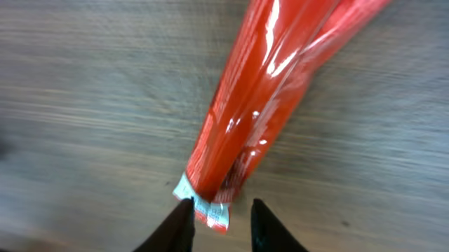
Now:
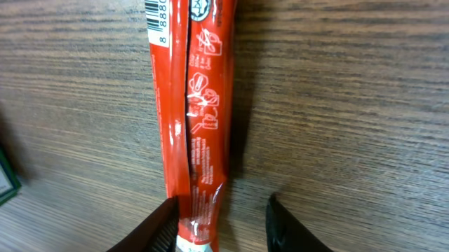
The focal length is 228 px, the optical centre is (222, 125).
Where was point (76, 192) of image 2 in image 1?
[69, 162]
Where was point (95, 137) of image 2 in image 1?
[93, 95]
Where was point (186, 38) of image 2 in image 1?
moved
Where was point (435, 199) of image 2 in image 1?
out of view
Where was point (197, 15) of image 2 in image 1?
moved
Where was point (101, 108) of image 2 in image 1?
[101, 57]
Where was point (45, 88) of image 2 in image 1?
[14, 32]
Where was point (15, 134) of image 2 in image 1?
out of view
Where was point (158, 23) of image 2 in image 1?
moved
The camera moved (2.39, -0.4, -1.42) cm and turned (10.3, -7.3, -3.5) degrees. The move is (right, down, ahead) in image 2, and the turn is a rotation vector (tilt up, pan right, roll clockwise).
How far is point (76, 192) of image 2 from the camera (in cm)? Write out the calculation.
Match in image 1: (69, 162)
Lens distortion: small
Without the rotation = (69, 162) rotated by (-10.3, 7.3, 3.5) degrees = (100, 193)
Shift in x = 100 - 76 = 24 px
Pixels from centre = 100 - 222 = -122 px
Depth = (focal length × move right - pixels from centre × move ahead) / shift = (228 × 2.39 - (-122) × (-1.42)) / 24 = (544.92 - 173.24) / 24 = 371.68 / 24 = 15.5 cm
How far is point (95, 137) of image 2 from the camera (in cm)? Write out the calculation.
Match in image 1: (93, 95)
Lens distortion: small
Without the rotation = (93, 95) rotated by (-10.3, 7.3, 3.5) degrees = (131, 130)
Shift in x = 131 - 95 = 36 px
Pixels from centre = 131 - 222 = -91 px
Depth = (focal length × move right - pixels from centre × move ahead) / shift = (228 × 2.39 - (-91) × (-1.42)) / 36 = (544.92 - 129.22) / 36 = 415.7 / 36 = 11.5 cm
